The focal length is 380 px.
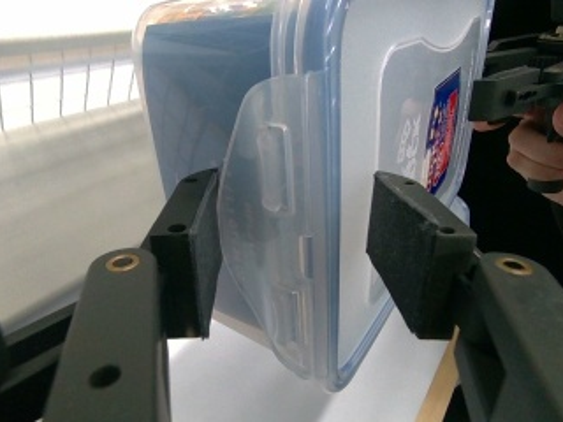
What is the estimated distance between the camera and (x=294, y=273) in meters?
0.130

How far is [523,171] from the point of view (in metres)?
0.295

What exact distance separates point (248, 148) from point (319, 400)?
262mm

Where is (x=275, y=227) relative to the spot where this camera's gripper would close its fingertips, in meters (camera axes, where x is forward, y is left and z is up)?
(0.012, 0.009, -0.003)

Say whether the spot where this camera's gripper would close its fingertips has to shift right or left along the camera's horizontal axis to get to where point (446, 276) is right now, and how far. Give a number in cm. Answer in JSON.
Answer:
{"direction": "right", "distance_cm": 2.9}

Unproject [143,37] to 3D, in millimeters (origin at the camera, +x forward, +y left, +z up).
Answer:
(133, 49, 61)

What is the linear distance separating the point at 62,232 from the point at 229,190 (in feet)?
0.698

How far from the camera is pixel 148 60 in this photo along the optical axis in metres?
0.135

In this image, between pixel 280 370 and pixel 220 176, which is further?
pixel 280 370

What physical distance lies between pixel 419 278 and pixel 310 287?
1.95 inches

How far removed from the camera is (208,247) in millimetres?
96

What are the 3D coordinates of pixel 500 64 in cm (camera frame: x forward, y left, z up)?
(25.8, -14.7, 9.8)

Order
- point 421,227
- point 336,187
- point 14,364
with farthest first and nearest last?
1. point 336,187
2. point 421,227
3. point 14,364

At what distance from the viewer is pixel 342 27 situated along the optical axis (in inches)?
3.73

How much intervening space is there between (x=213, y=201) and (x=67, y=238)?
8.70 inches

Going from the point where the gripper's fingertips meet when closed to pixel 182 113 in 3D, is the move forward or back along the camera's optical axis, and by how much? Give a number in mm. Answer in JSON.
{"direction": "forward", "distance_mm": 27}

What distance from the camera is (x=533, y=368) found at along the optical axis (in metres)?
0.053

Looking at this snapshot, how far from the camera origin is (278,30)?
0.319 ft

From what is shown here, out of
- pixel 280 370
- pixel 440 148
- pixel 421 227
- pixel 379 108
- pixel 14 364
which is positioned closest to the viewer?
pixel 14 364

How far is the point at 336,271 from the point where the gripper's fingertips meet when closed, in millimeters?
25

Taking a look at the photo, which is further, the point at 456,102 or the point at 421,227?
the point at 456,102

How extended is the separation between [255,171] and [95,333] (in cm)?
7.0

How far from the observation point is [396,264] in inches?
3.87

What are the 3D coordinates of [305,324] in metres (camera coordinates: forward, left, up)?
(0.141, -0.009, -0.042)

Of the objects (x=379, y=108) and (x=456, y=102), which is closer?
(x=379, y=108)

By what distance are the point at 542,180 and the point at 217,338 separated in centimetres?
27.4

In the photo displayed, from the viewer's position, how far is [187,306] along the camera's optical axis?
85mm
